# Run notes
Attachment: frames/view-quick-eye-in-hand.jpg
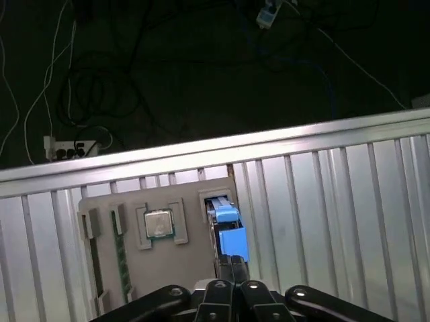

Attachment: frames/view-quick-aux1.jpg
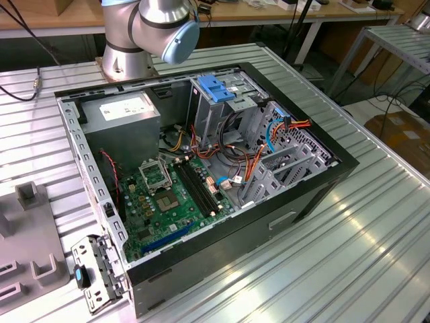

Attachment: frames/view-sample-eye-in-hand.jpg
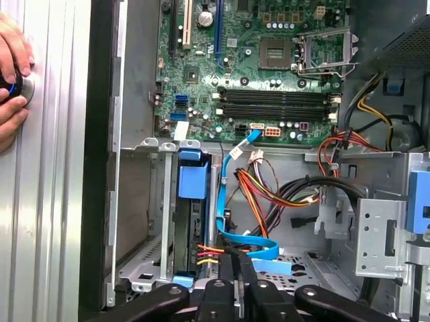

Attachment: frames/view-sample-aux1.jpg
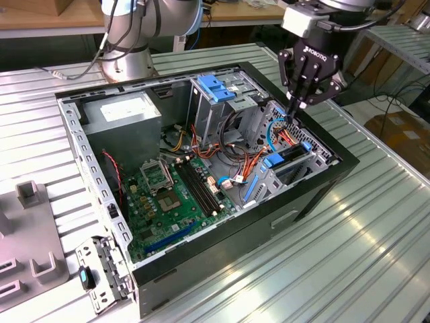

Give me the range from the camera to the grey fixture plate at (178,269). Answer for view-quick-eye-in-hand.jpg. It's about 35.0 cm away.
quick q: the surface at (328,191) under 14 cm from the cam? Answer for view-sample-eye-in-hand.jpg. No.
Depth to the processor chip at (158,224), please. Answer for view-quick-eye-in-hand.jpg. Maybe 33.7 cm.
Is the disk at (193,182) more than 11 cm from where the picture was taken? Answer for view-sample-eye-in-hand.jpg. Yes.
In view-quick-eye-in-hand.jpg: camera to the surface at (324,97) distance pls Roughly 121.7 cm.
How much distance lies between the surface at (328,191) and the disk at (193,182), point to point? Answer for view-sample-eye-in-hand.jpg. It comes to 17.4 cm.
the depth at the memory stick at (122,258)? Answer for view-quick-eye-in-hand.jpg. Depth: 33.2 cm.
